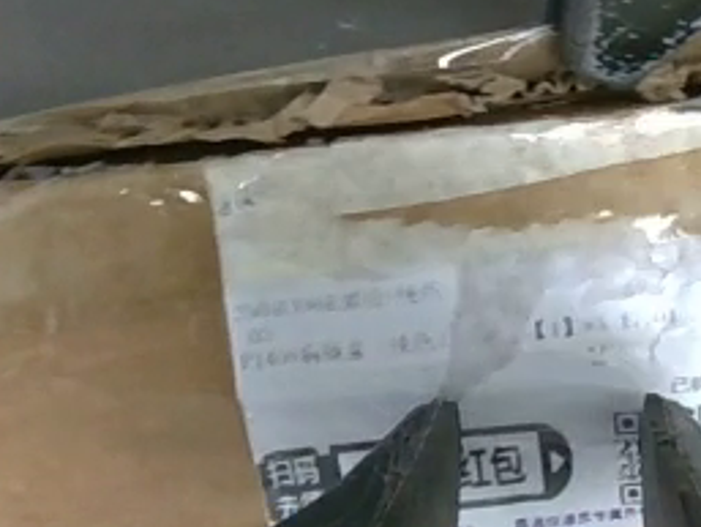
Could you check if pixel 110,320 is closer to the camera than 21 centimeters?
yep
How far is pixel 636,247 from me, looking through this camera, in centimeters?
14.3 centimeters
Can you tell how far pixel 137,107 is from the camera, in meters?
0.164 meters
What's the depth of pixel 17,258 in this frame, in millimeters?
158 millimeters
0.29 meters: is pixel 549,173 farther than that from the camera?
nope
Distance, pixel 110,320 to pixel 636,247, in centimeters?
7.5 centimeters
